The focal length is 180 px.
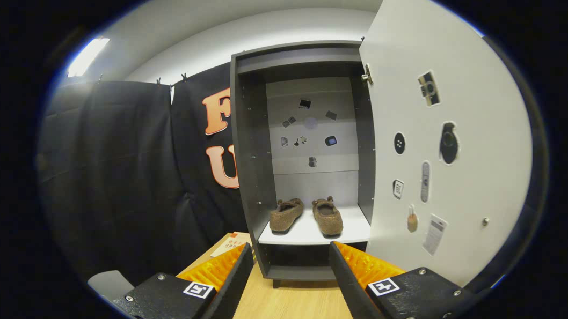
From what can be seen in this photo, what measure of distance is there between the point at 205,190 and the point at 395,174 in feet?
3.543

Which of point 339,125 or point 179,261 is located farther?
point 179,261

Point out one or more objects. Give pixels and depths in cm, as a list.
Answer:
- white shelf [310,232]: 47.0 cm
- cabinet [252,149]: 53.1 cm

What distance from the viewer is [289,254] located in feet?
1.961

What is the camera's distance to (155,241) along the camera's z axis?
2.591 feet

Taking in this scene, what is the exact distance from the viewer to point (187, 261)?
2.966 ft

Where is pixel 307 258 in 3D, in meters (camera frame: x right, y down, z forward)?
(0.086, 0.425, 0.560)

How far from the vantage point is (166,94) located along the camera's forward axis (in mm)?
1017

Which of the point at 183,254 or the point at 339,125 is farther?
the point at 183,254

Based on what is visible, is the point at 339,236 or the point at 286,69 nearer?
the point at 339,236

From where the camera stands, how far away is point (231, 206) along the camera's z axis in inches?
40.52

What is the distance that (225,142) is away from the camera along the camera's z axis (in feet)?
3.228

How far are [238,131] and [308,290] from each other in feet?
2.229

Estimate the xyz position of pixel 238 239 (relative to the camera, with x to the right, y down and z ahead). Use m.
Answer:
(-0.223, 0.437, 0.746)

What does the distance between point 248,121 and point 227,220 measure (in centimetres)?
83.4

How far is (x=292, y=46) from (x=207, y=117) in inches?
30.91

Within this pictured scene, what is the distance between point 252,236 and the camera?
0.456m

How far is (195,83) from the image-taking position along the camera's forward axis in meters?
1.016
